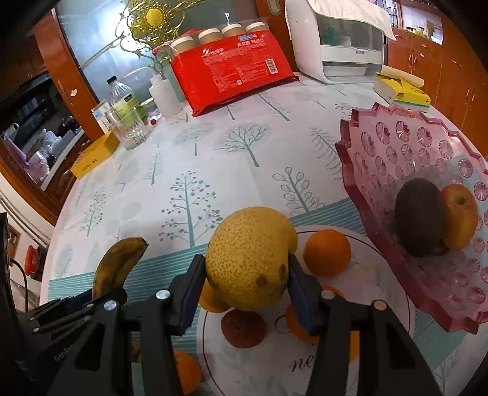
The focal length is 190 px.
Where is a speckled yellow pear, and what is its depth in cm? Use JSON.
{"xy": [251, 245], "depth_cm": 9.6}
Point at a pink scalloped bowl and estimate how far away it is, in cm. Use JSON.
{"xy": [385, 147], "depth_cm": 17.3}
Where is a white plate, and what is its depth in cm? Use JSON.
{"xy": [277, 367], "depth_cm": 11.1}
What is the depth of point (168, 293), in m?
0.07
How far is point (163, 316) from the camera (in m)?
0.06
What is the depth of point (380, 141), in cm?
17.3
